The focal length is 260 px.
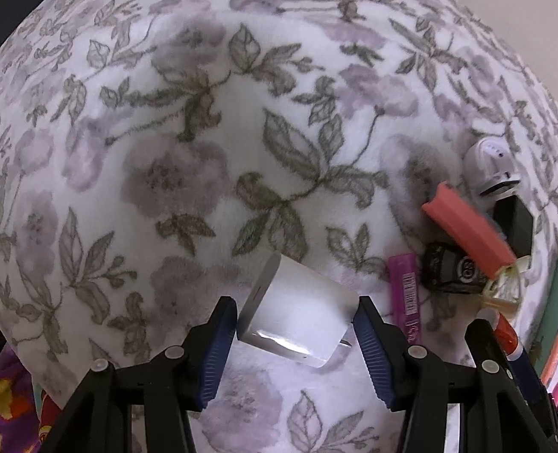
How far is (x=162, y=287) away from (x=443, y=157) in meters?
0.218

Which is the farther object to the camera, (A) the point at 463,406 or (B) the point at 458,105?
(B) the point at 458,105

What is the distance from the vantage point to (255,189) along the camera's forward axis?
155 mm

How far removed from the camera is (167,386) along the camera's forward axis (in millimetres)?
58

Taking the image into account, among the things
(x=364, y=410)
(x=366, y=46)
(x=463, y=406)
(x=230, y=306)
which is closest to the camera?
(x=463, y=406)

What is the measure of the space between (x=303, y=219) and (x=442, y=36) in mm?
268

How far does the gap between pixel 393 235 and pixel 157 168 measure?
0.519 feet

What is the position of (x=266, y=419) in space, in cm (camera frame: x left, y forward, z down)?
(1.0, 13.6, 12.4)

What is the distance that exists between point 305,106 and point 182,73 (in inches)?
3.77

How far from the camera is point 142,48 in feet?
0.537

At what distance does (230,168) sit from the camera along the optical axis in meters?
0.156

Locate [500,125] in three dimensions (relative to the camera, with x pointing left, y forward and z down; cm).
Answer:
(-22.3, 18.1, -10.7)

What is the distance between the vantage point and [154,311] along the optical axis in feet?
0.462

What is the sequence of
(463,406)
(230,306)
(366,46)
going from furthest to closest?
(366,46) → (230,306) → (463,406)

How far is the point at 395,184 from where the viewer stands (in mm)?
163

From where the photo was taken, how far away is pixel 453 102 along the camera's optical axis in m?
0.178

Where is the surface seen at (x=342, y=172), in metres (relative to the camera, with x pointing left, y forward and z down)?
(-0.040, 0.161, -0.034)

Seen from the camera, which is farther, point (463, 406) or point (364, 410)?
point (364, 410)

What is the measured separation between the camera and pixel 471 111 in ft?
0.587

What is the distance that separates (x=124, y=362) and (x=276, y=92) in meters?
0.210

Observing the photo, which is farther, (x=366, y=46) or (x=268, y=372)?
(x=366, y=46)

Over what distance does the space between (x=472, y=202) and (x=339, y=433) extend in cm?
20.2

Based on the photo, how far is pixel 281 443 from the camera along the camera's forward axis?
13.4 centimetres
